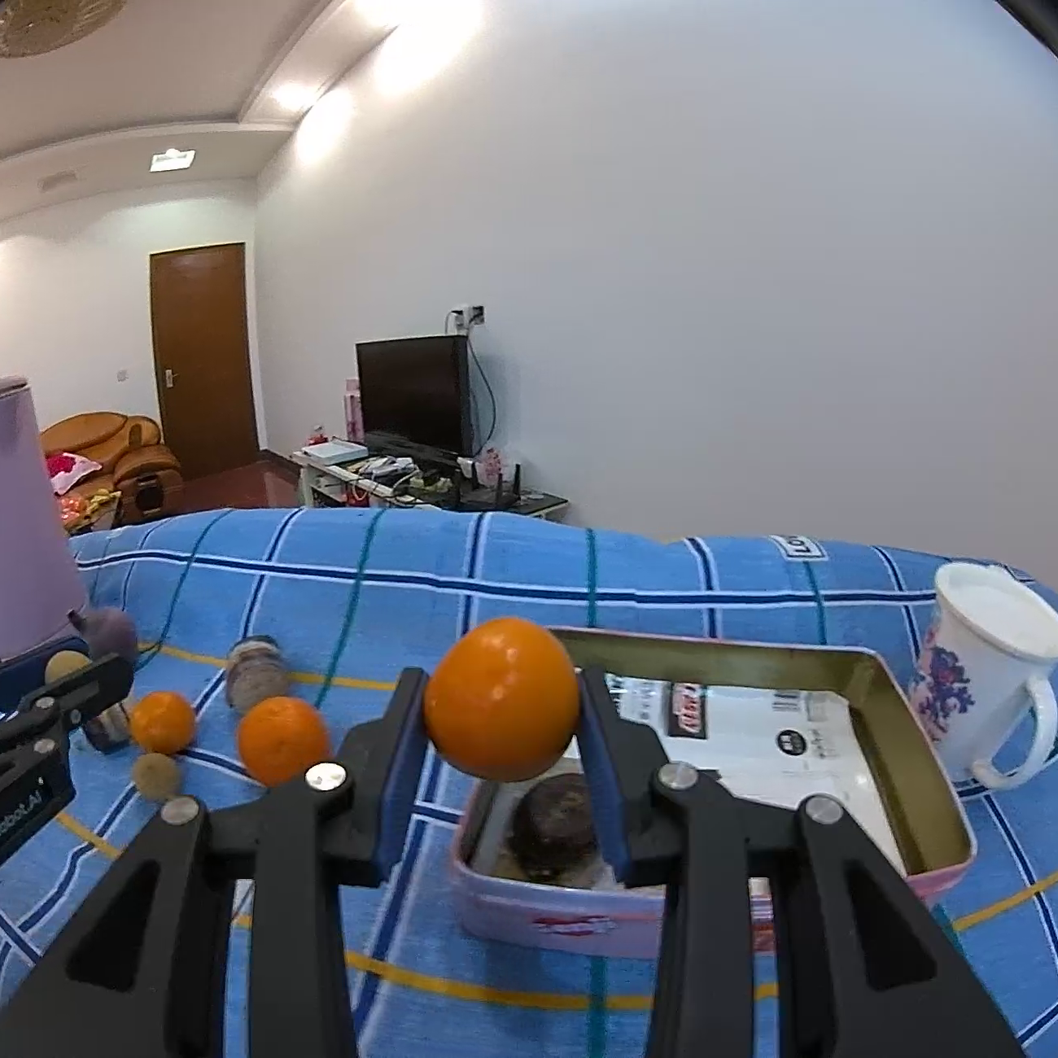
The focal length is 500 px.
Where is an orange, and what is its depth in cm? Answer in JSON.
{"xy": [501, 706], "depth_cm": 9.7}
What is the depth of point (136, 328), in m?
3.028
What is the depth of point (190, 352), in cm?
345.8
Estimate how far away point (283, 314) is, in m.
3.155
